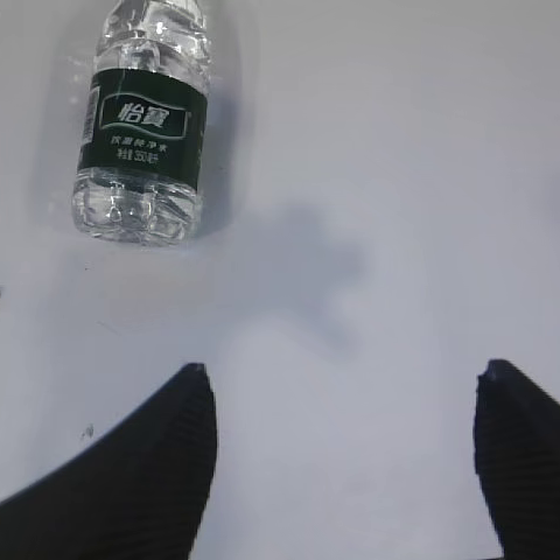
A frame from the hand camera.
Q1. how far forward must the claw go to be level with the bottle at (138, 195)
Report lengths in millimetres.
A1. 183 mm

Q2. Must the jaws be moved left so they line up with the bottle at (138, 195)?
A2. yes

